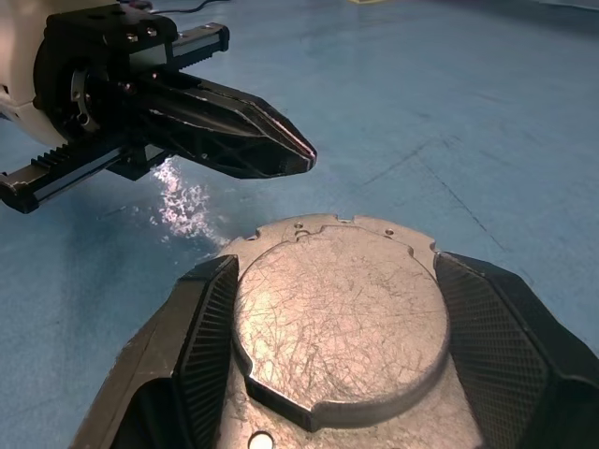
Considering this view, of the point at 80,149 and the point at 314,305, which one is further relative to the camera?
the point at 80,149

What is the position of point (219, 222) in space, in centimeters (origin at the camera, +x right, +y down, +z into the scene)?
(-4.0, -0.2, 19.4)

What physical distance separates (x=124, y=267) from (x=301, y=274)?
4.28 inches

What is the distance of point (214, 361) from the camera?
0.078 meters

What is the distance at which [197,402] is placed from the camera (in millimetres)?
68

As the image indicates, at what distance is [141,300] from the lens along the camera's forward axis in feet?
0.513

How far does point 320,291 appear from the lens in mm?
96

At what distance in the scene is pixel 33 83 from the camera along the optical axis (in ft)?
0.438

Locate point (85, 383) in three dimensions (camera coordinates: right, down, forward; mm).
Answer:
(-75, 56, 131)

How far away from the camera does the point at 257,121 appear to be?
12.3 centimetres

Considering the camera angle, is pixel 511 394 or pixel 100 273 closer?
pixel 511 394

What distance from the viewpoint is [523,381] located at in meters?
0.064

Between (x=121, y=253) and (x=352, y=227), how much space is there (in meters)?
0.122

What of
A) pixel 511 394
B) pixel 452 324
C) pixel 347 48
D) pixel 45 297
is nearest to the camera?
pixel 511 394

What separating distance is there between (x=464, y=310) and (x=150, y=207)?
0.172m

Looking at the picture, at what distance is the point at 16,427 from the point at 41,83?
0.388 feet

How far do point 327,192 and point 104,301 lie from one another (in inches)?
4.82

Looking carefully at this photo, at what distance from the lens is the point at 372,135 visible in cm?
24.9

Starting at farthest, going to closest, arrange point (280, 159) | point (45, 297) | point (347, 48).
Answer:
point (347, 48) > point (45, 297) > point (280, 159)

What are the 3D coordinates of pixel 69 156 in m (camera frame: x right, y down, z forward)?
(-0.081, -0.025, 0.131)

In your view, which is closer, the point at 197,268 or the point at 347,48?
the point at 197,268

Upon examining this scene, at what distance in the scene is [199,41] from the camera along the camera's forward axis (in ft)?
0.552
